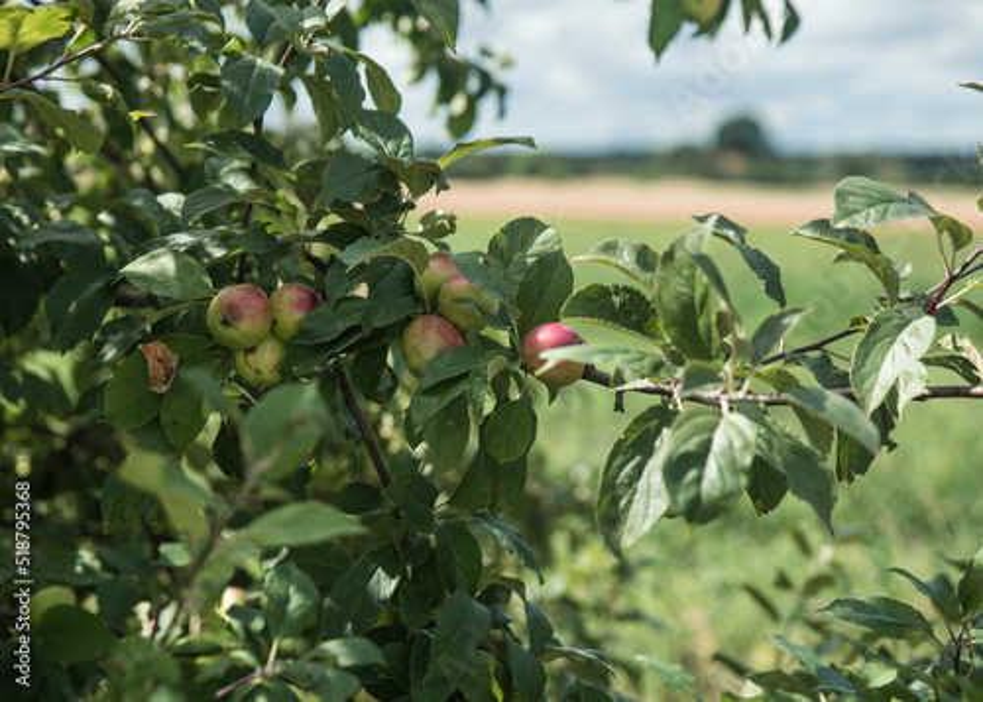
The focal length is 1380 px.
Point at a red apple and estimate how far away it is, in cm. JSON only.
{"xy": [545, 343], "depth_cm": 99.5}
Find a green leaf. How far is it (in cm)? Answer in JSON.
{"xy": [634, 480], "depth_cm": 91.4}
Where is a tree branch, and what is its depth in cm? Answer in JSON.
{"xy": [360, 421], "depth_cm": 117.5}
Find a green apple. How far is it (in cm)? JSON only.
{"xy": [238, 315], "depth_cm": 105.7}
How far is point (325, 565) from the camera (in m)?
1.144
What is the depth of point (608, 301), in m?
1.007
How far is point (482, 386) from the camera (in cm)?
96.8
